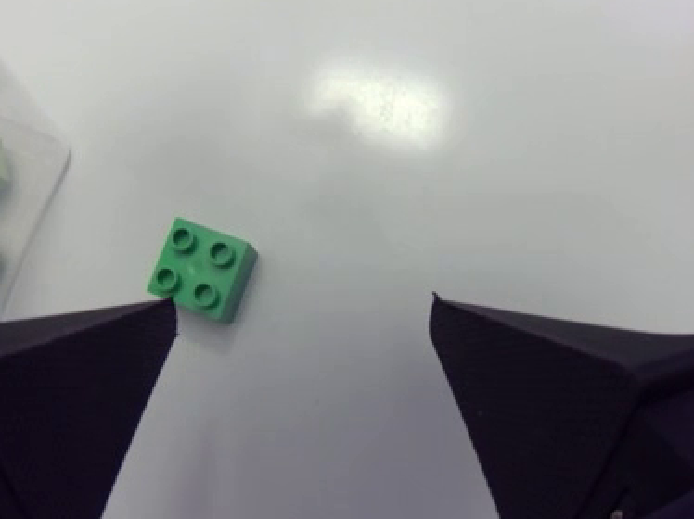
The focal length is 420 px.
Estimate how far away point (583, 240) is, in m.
0.160
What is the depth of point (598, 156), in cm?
17.1
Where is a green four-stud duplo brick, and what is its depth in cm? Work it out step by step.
Location: (205, 269)
Edge pixels: (187, 309), (218, 233)
Size in pixels = sqrt((218 - 187)^2 + (309 - 233)^2) = 82 px
Actual size: about 3.0 cm
Depth = focal length * actual size / size in pixels = 420 * 3.0 / 82 = 15.4 cm
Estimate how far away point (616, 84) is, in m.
0.183
